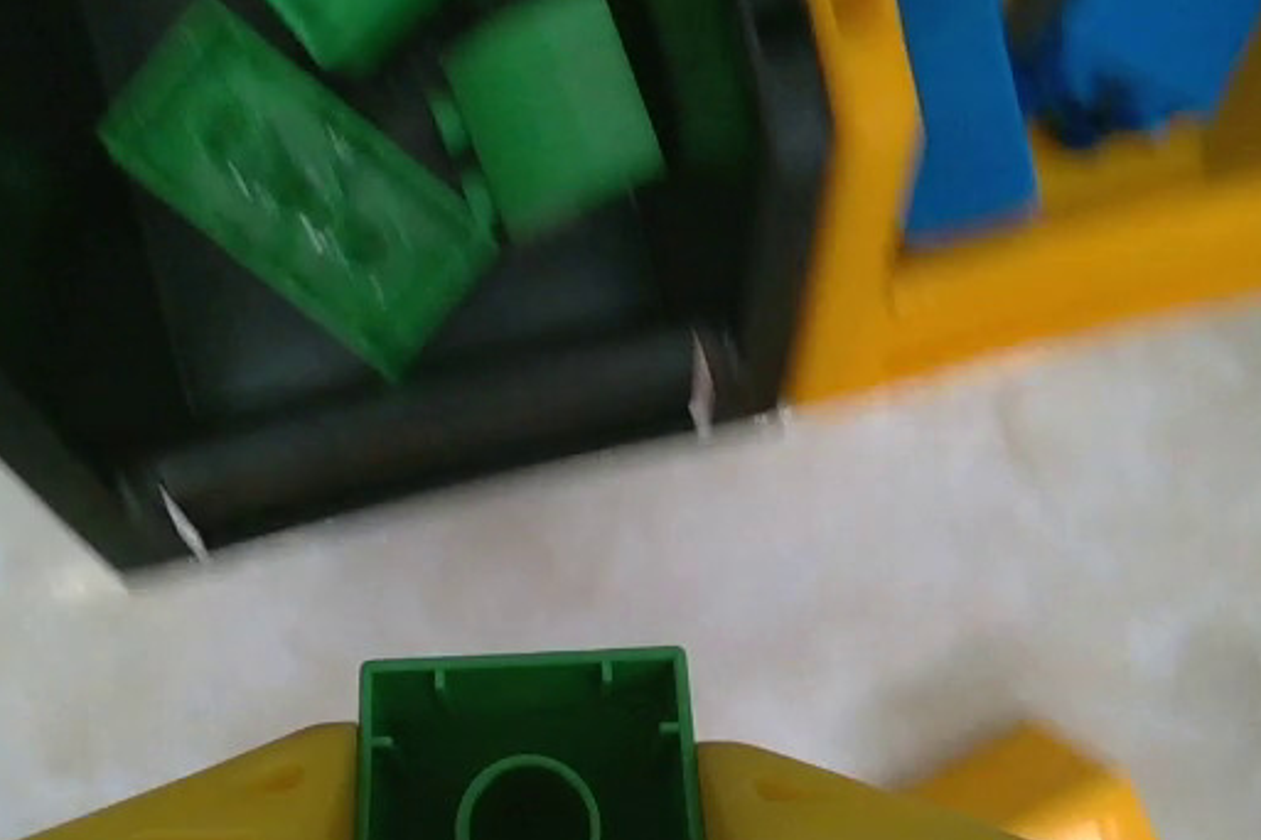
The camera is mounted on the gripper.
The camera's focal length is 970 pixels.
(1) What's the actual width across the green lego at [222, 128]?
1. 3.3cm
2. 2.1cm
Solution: 1
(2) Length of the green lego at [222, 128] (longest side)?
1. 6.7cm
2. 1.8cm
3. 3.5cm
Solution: 1
